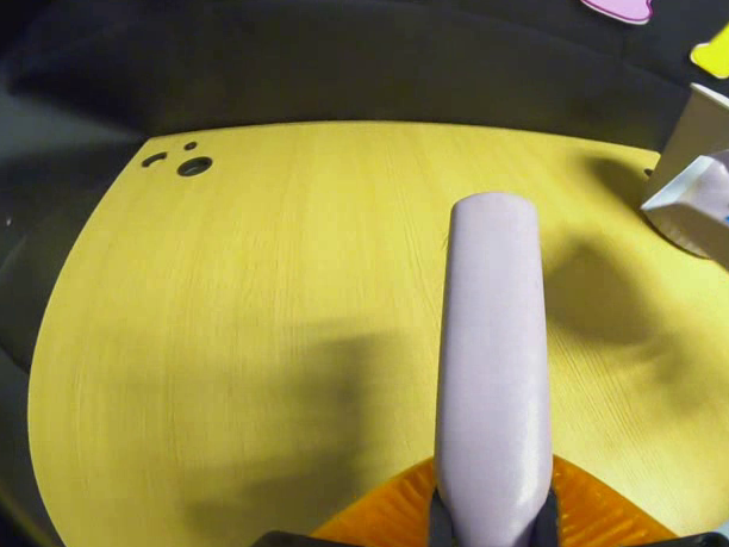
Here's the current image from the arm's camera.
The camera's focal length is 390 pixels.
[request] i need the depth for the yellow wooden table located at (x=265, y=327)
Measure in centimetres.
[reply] 30.3 cm.
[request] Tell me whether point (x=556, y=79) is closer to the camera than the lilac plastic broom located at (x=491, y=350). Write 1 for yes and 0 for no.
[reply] 0
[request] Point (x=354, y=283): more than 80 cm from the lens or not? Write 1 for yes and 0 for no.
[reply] 0
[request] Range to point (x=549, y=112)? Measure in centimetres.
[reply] 57.7 cm.
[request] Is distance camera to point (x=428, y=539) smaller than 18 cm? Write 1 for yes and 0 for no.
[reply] 1
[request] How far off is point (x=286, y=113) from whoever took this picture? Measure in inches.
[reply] 22.7 in.
